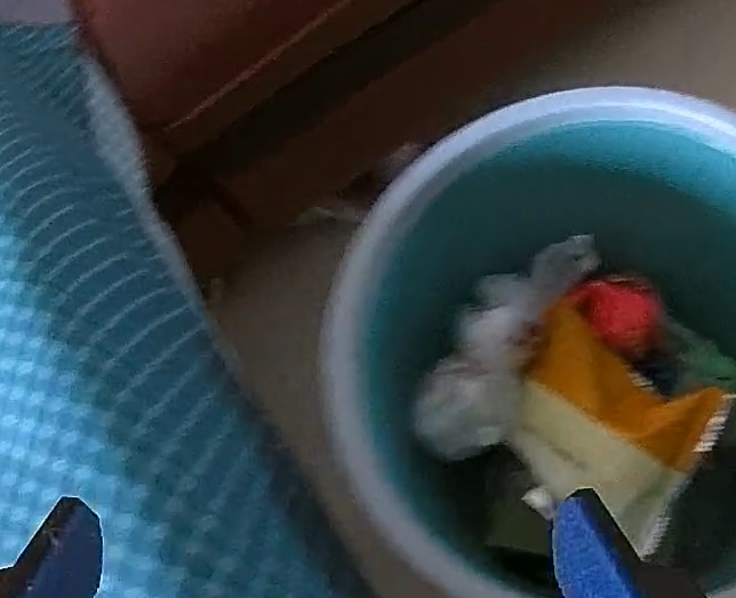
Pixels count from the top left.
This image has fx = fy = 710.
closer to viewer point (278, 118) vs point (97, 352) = Point (97, 352).
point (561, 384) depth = 32.5 centimeters.
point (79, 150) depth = 41.5 centimeters.
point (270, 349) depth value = 82.9 centimeters.
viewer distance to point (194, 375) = 29.0 centimeters.
